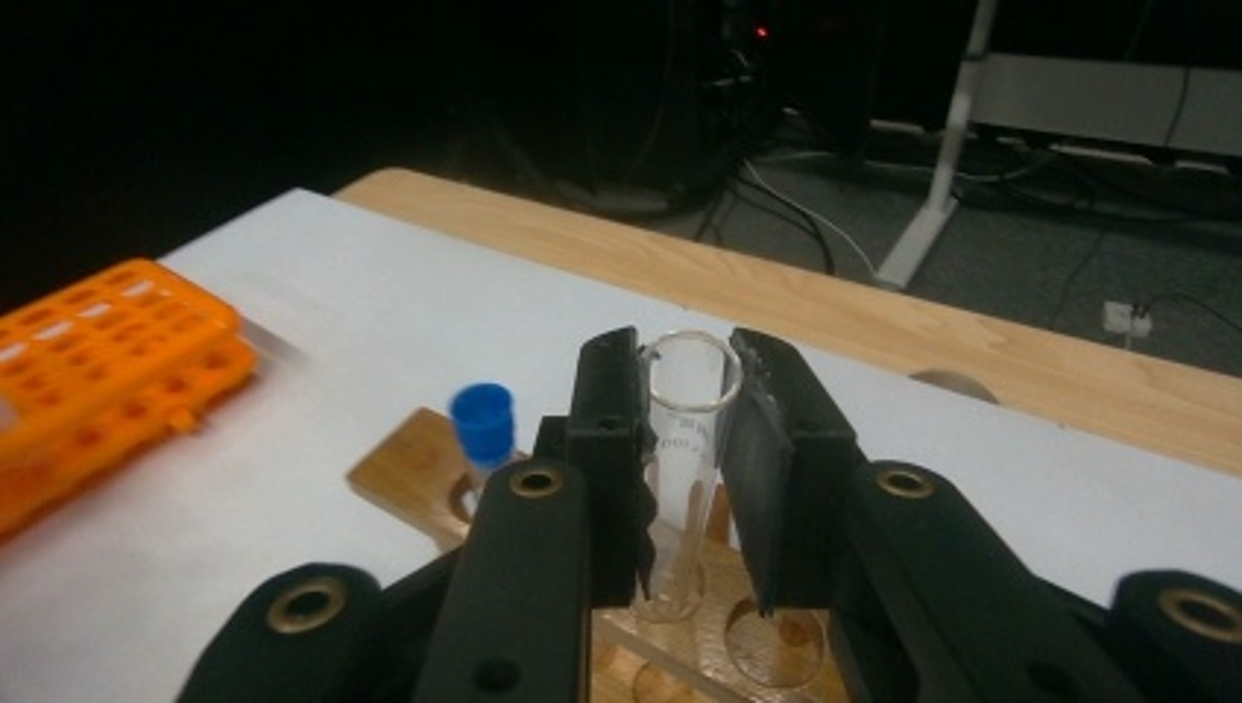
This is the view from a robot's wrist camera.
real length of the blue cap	22mm
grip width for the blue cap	14mm
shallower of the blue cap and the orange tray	the blue cap
